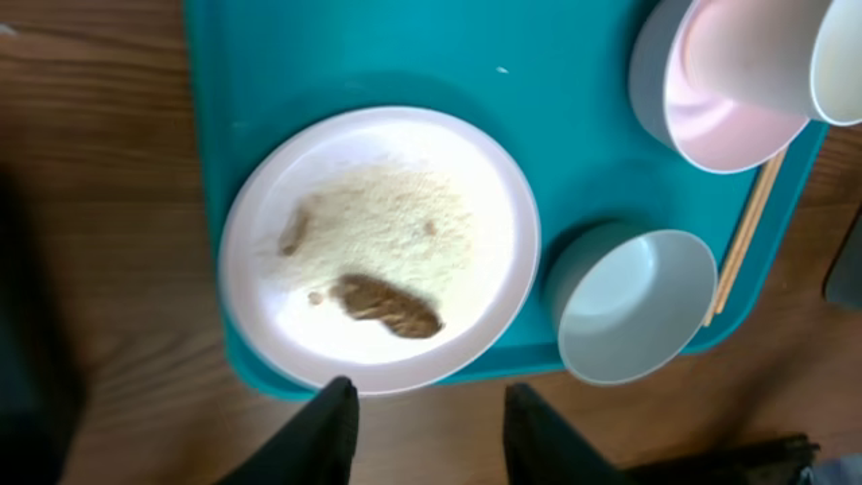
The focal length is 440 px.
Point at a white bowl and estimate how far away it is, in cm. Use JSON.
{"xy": [629, 294], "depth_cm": 34.4}
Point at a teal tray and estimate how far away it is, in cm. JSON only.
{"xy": [509, 62], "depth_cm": 24.9}
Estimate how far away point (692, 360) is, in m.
0.403
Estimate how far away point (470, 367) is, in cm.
32.8
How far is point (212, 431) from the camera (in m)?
0.299
